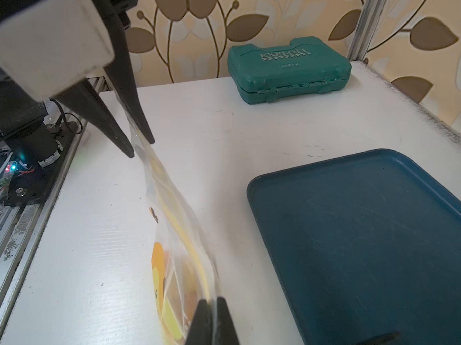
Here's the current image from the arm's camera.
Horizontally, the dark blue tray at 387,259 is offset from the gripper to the right.
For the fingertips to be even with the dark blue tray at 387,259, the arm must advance 0.138 m.
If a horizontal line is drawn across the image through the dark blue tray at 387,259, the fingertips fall below it.
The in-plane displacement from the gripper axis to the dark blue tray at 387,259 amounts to 0.207 m right and 0.102 m down.
